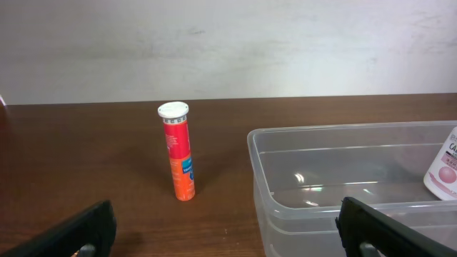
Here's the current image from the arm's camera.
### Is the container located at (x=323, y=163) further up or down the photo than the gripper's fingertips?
In the photo, the container located at (x=323, y=163) appears further up.

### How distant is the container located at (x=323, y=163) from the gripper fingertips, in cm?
I estimate 26.4 centimeters.

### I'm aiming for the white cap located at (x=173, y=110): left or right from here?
Left, I think.

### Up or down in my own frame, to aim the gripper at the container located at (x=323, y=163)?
Move the gripper down.

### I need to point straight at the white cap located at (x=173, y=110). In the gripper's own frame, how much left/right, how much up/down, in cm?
Shift 6.2 centimeters to the left and 2.4 centimeters down.

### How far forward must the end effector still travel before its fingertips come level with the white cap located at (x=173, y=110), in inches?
Still 6.9 inches.

